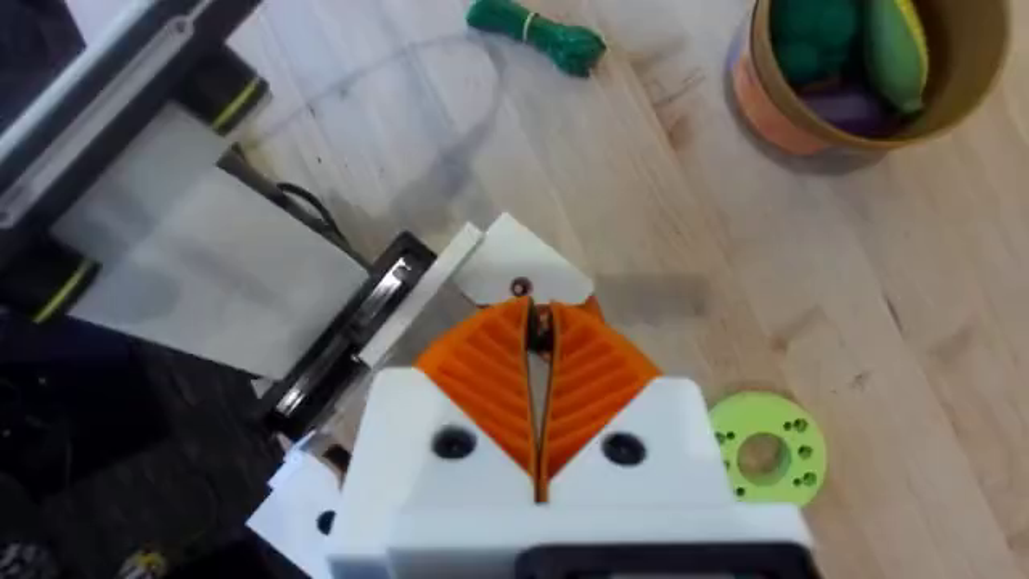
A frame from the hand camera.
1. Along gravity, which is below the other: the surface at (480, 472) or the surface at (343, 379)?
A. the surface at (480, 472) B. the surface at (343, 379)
B
